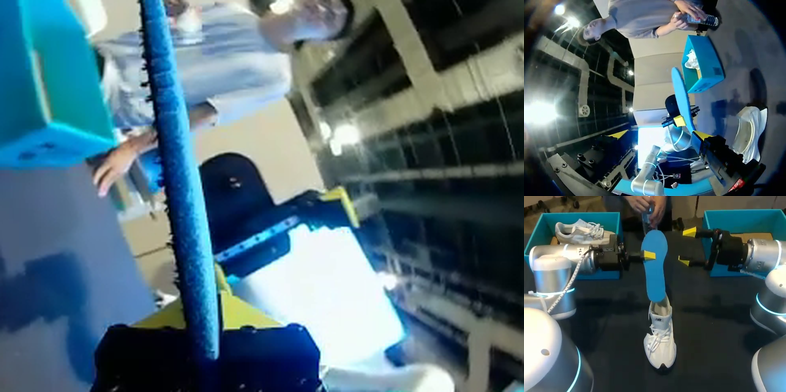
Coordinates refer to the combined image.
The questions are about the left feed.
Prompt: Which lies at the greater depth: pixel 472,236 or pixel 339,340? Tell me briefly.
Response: I'd go with pixel 472,236.

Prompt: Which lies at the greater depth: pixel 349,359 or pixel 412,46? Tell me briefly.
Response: I'd go with pixel 412,46.

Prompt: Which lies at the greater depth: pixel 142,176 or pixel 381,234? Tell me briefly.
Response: I'd go with pixel 381,234.

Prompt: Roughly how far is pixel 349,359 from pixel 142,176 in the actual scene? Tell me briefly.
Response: It comes to 1.57 m.

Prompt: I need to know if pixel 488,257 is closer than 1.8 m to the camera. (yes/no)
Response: No

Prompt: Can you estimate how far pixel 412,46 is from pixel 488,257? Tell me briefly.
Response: They're about 3.09 m apart.

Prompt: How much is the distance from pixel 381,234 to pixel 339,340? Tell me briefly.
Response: My estimate is 4.51 m.

